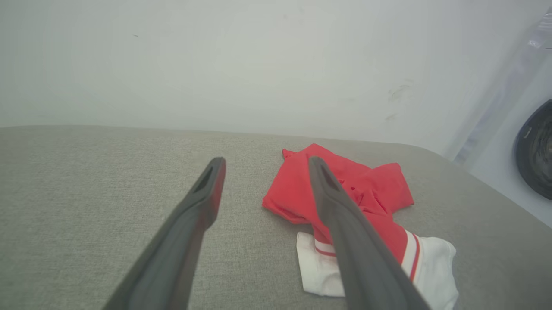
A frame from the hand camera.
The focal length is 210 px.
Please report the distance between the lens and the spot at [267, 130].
It's about 0.707 metres away.
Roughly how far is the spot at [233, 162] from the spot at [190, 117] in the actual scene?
Close to 0.352 metres.
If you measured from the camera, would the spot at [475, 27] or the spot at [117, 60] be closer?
The spot at [117, 60] is closest.
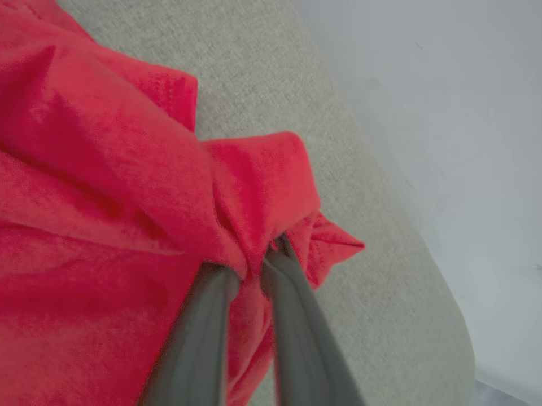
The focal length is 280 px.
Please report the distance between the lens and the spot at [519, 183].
It's about 0.332 metres away.
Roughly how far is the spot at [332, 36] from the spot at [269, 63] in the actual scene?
Close to 0.214 metres.
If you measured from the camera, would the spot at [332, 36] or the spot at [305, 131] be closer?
The spot at [305, 131] is closest.
